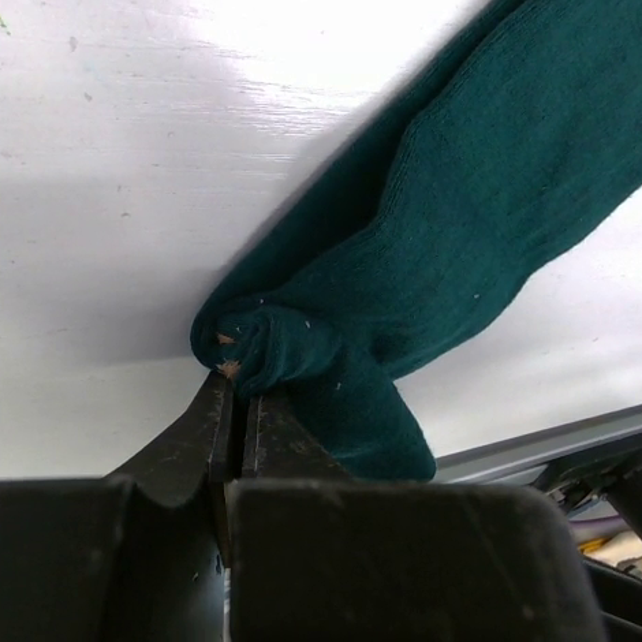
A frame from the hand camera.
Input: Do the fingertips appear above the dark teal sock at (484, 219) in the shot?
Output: No.
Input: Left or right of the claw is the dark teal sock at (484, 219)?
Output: I'd say right.
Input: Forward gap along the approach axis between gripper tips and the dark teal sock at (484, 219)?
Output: Looks like 3.2cm.
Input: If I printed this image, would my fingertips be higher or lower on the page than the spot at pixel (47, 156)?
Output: The fingertips are lower in the image.
